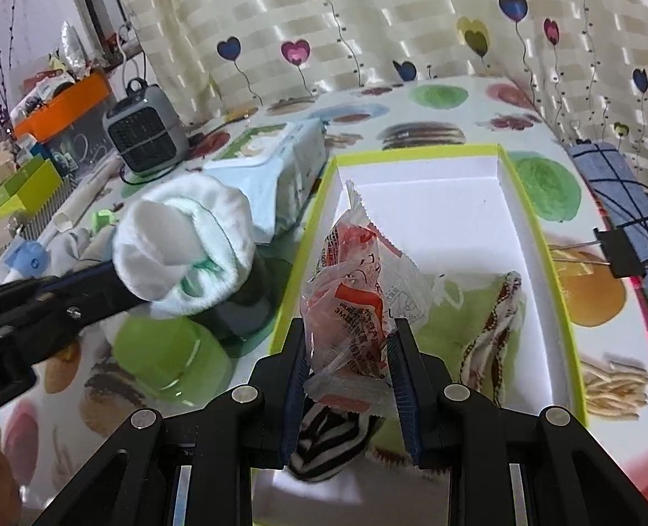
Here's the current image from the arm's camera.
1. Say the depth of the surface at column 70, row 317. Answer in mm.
96 millimetres
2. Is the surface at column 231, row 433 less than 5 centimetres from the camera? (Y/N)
N
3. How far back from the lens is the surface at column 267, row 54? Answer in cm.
51.3 centimetres
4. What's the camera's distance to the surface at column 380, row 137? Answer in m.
0.372 metres
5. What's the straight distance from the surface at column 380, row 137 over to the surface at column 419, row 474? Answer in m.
0.343 metres
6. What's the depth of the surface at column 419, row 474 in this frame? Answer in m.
0.135 metres
